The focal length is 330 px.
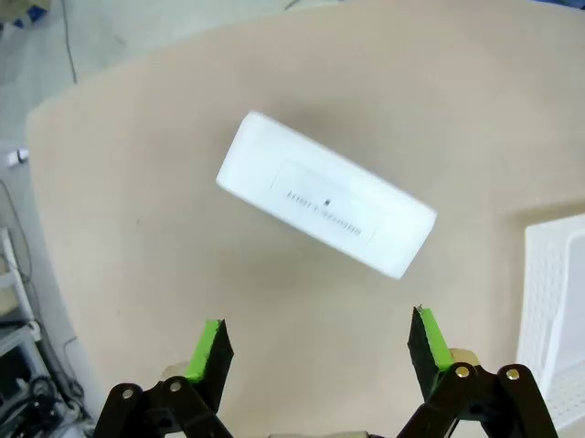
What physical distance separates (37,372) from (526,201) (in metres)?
1.99

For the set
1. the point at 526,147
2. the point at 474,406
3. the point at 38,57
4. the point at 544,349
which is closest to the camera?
the point at 474,406

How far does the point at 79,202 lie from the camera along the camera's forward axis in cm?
28.2

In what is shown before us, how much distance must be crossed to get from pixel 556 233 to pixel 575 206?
0.347 ft

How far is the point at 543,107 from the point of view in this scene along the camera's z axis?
9.31 inches

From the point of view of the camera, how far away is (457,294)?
27.0 cm

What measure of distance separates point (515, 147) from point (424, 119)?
3.66 inches

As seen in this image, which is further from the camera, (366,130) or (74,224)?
(74,224)

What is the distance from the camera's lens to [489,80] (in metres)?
0.24

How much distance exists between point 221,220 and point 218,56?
0.14m

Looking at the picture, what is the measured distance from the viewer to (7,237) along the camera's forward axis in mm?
1204

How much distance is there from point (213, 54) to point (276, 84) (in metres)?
0.06

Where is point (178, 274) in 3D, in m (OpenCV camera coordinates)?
(-0.104, 0.045, 0.285)

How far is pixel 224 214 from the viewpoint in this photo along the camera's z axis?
27.3 cm

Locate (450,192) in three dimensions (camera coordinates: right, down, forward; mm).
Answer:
(132, -27, 257)

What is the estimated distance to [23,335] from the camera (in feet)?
3.92

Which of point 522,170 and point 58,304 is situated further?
point 58,304

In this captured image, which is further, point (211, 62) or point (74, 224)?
point (74, 224)

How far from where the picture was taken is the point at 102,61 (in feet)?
3.46

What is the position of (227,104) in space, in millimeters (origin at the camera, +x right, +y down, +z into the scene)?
(-55, -99, 259)

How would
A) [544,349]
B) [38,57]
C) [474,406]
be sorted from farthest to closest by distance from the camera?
[38,57] > [544,349] > [474,406]

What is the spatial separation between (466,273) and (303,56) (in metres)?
0.23

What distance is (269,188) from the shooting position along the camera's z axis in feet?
0.63
